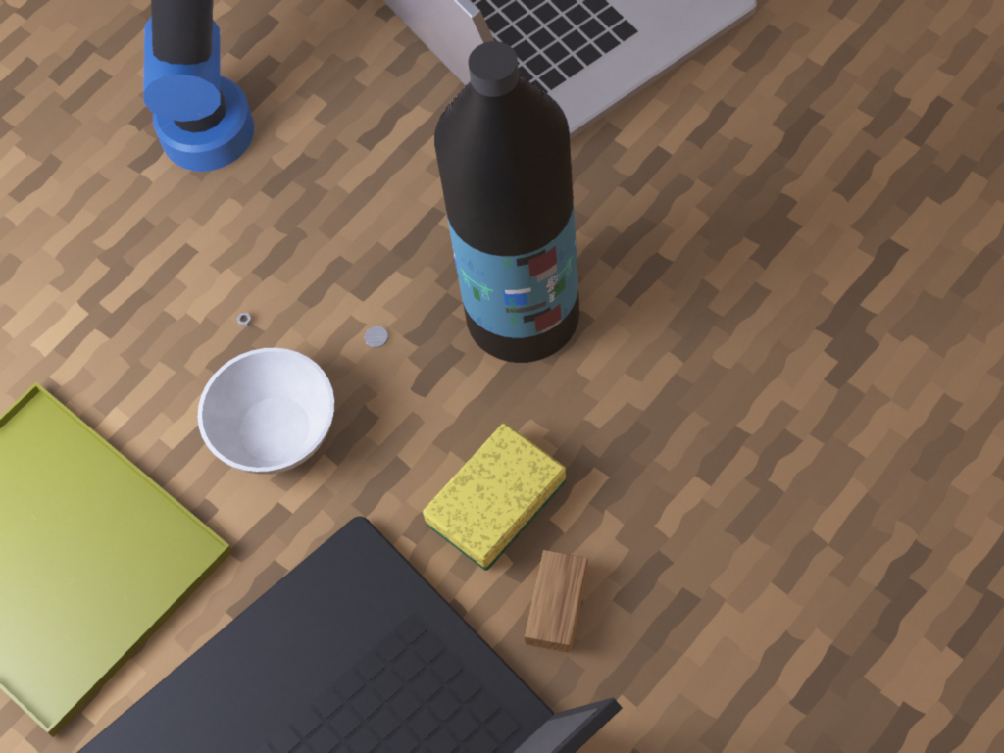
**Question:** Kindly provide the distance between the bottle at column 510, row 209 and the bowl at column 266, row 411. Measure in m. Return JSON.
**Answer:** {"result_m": 0.29}

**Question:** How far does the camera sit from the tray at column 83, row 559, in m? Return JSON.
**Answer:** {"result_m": 1.24}

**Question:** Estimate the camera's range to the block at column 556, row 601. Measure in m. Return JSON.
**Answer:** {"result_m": 1.19}

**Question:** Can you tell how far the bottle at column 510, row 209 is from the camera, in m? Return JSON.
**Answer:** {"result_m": 1.11}

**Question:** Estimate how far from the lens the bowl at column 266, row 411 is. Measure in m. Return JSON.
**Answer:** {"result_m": 1.29}

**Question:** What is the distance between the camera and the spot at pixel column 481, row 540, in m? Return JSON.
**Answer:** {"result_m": 1.21}

